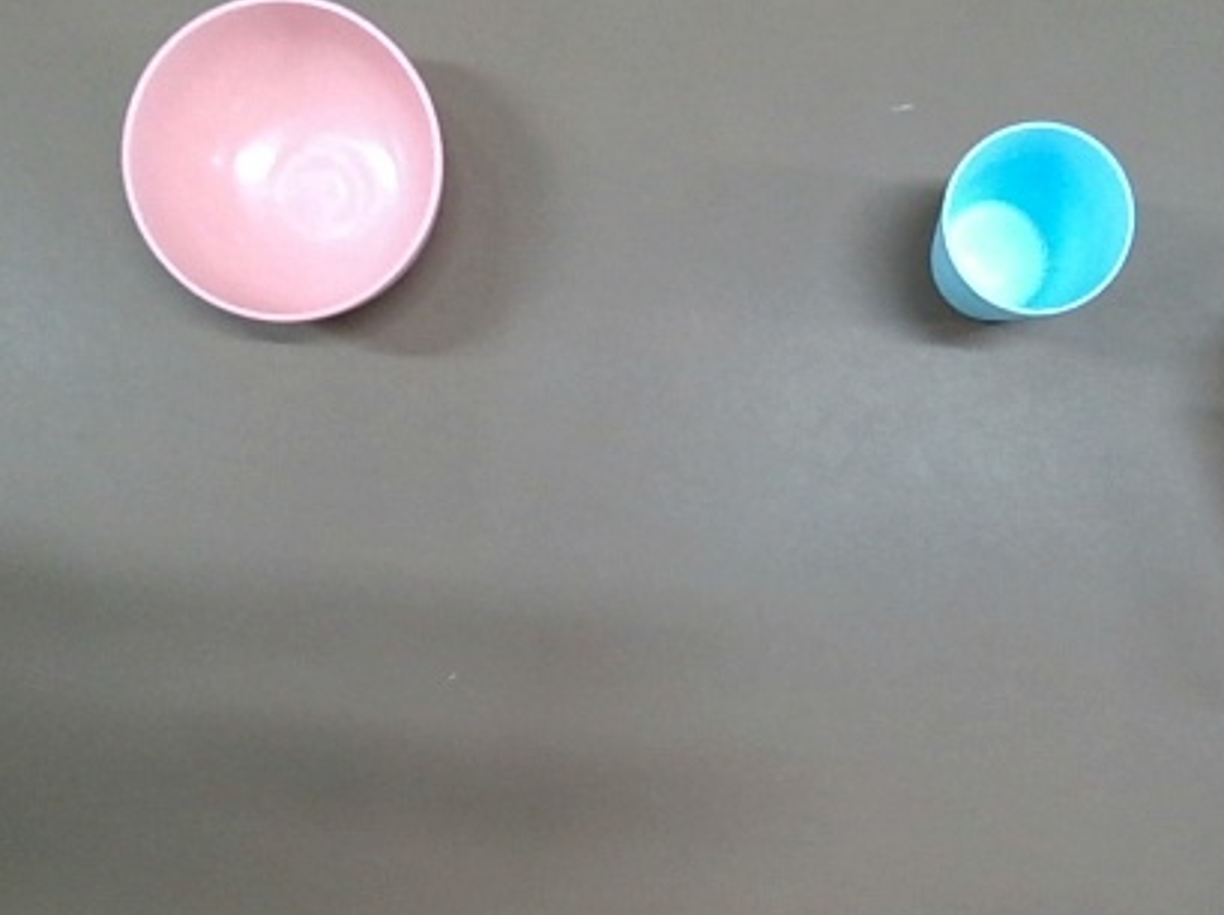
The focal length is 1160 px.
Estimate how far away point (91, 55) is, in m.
0.532
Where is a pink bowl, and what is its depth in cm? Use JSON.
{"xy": [282, 156], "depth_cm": 52.3}
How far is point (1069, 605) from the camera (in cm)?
55.2
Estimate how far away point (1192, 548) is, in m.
0.552
